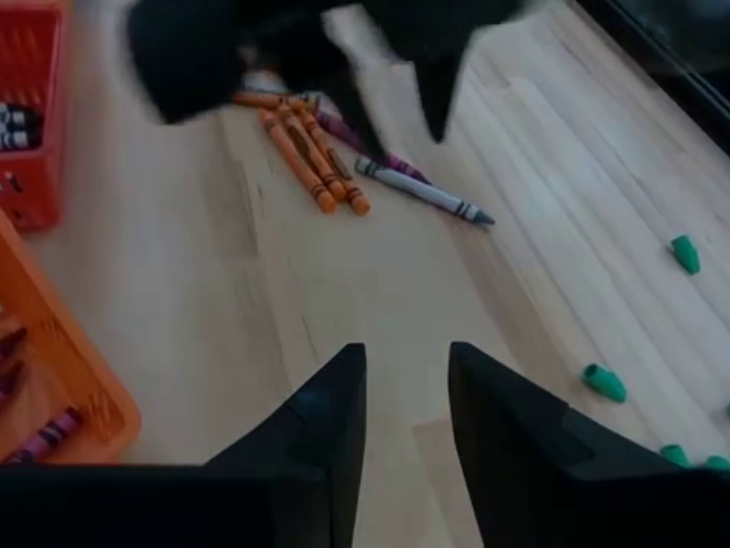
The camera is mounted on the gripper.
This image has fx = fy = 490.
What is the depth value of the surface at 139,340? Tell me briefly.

21.8 cm from the camera.

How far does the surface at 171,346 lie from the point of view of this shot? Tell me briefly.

Depth: 21.9 cm.

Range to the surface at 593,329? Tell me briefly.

Roughly 27.0 cm.

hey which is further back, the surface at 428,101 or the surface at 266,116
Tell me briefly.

The surface at 266,116.

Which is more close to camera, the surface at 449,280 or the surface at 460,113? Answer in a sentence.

The surface at 449,280 is nearer the lens.

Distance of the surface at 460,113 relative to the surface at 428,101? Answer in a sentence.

It comes to 14.5 cm.

